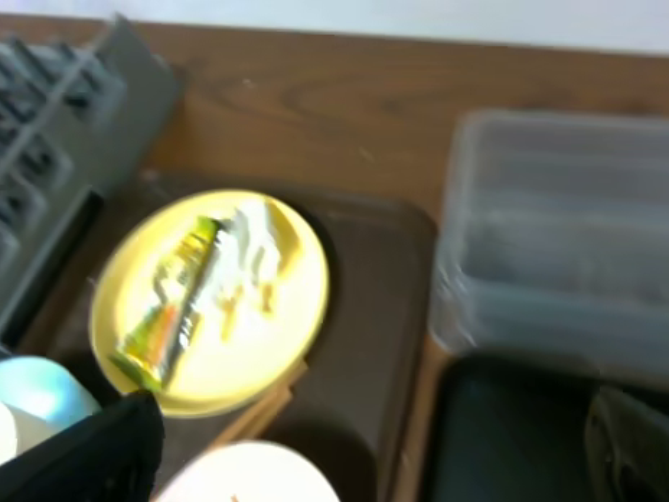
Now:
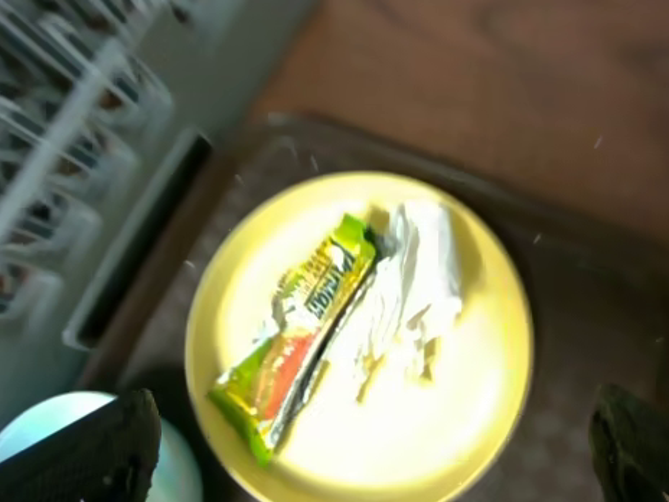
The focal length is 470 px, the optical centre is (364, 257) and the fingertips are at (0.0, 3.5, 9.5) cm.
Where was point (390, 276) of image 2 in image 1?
[230, 244]
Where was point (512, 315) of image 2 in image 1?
[315, 258]
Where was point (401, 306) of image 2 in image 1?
[240, 263]
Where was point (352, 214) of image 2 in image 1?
[204, 215]
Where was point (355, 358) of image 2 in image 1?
[213, 303]
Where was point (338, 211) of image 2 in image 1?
[194, 216]
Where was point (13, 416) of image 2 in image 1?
out of view
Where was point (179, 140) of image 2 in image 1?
[79, 193]
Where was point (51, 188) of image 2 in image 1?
out of view
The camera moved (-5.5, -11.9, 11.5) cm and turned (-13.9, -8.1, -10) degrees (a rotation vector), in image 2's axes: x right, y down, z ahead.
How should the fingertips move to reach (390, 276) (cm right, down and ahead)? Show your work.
Match in image 1: (230, 244)
Lens distortion: small
With the camera's turn undone = (230, 244) rotated by (13.9, 8.1, 10) degrees = (310, 111)
Parallax in y = 111 − 276 = -165 px
Pixels from centre = 111 − 257 = -146 px
Depth = (focal length × move down − pixels from centre × move ahead) ÷ parallax = (470 × (-11.9) − (-146) × 11.5) ÷ (-165) = (-5593 − (-1679)) ÷ (-165) = -3914 ÷ (-165) = 23.7 cm
Right of the camera = (x − centre x) × depth ÷ focal length = (390 − 364) × 23.7 ÷ 470 = 1.3 cm
Down from the camera = (y − centre y) × depth ÷ focal length = (276 − 257) × 23.7 ÷ 470 = 1.0 cm
Offset = (right, down, depth) − fingertips = (1.3, 1.0, 23.7) − (0.0, 3.5, 9.5) = (1.3, -2.5, 14.2) cm
Between the fingers? no
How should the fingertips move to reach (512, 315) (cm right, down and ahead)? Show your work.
Match in image 1: (315, 258)
Lens distortion: small
With the camera's turn undone = (315, 258) rotated by (13.9, 8.1, 10) degrees = (392, 139)
Parallax in y = 139 − 315 = -176 px
Pixels from centre = 139 − 257 = -118 px
Depth = (focal length × move down − pixels from centre × move ahead) ÷ parallax = (470 × (-11.9) − (-118) × 11.5) ÷ (-176) = (-5593 − (-1357)) ÷ (-176) = -4236 ÷ (-176) = 24.1 cm
Right of the camera = (x − centre x) × depth ÷ focal length = (512 − 364) × 24.1 ÷ 470 = 7.6 cm
Down from the camera = (y − centre y) × depth ÷ focal length = (315 − 257) × 24.1 ÷ 470 = 3.0 cm
Offset = (right, down, depth) − fingertips = (7.6, 3.0, 24.1) − (0.0, 3.5, 9.5) = (7.6, -0.5, 14.6) cm
Between the fingers? no
